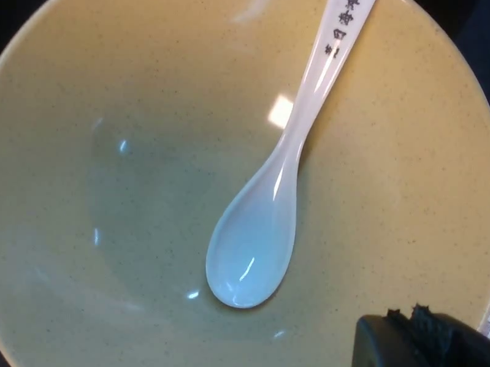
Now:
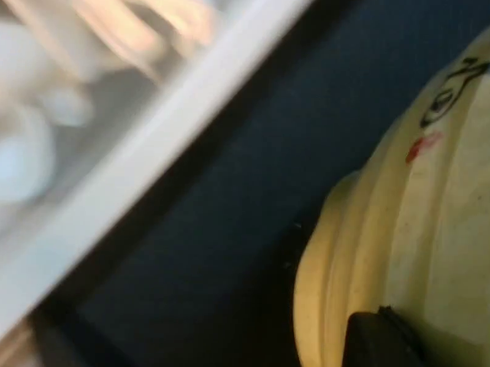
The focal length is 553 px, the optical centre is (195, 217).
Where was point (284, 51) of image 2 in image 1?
out of view
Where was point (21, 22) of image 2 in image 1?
out of view
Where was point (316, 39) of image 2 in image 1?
out of view
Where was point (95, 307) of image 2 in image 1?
out of view
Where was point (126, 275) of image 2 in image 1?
out of view
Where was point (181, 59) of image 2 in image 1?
out of view
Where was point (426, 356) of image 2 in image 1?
on the gripper
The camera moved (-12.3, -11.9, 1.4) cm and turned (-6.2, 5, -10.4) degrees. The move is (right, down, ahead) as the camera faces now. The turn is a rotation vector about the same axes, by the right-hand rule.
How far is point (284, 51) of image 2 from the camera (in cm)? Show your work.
In image 1: out of view, so can't triangulate
Estimated depth ~ 28.4 cm
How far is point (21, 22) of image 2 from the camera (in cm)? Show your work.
In image 1: out of view, so can't triangulate
Estimated depth ~ 19.8 cm
